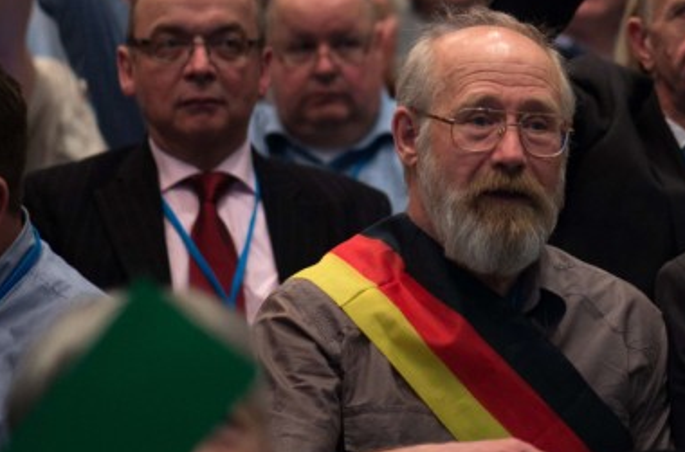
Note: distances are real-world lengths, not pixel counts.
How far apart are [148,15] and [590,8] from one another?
160 cm

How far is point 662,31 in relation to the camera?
476 cm

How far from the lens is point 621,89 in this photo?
4.56 m

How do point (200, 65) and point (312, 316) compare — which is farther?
point (200, 65)

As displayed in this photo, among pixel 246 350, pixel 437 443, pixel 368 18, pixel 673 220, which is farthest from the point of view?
pixel 368 18

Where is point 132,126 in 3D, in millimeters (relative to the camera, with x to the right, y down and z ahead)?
(-521, -247, 5693)

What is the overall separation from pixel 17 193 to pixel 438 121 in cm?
79

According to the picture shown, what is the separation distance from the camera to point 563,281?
3822 mm

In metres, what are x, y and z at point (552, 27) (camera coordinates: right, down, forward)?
(0.43, -0.40, 4.62)

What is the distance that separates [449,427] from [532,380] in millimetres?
156

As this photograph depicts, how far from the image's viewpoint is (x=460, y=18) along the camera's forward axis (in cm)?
412

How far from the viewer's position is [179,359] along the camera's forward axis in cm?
205

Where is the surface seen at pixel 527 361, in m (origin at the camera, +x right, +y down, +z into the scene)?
(0.30, 0.22, 3.64)

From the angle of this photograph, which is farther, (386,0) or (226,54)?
(386,0)

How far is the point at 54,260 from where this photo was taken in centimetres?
361

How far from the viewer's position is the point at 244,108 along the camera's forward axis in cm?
486

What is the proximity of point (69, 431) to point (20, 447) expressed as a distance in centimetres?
4

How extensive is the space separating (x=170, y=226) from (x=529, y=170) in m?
1.10

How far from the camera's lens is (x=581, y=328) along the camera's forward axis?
3.75 m

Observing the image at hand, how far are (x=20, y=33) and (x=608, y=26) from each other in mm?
1595

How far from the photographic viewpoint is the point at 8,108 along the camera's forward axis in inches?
138

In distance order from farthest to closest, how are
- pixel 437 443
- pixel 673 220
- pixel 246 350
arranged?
pixel 673 220 > pixel 437 443 > pixel 246 350
